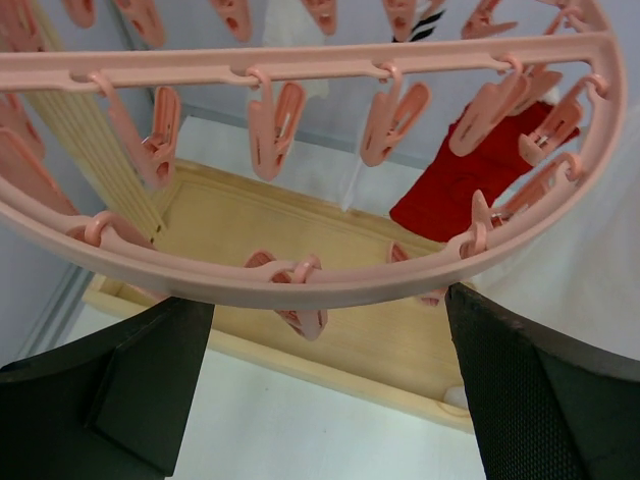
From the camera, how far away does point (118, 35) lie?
1.890ft

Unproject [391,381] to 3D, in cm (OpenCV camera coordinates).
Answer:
(9.2, 18.1, 50.6)

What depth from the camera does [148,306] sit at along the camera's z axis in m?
0.534

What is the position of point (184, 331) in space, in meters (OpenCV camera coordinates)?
(-0.041, 0.028, 0.122)

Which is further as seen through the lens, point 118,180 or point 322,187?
point 322,187

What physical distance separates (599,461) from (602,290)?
32.2cm

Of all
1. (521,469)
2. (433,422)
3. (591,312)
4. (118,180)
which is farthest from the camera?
(433,422)

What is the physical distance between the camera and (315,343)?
0.522m

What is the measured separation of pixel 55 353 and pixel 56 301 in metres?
0.579

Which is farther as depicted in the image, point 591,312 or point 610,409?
point 591,312

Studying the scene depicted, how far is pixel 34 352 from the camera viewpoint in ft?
1.732

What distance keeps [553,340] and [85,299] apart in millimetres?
528

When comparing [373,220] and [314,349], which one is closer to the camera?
[314,349]

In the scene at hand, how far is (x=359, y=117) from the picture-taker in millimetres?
645

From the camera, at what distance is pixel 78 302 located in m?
0.554

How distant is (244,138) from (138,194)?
10.00 inches

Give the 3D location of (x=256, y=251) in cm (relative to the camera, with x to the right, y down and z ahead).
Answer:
(-9.2, 1.6, 58.1)

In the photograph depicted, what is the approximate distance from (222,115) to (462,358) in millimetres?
673

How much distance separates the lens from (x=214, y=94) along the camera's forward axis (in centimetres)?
68.8

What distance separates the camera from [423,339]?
0.534 meters

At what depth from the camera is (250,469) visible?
0.455 metres

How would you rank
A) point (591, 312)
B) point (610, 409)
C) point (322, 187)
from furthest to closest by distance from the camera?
1. point (322, 187)
2. point (591, 312)
3. point (610, 409)

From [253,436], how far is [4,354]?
0.343 meters
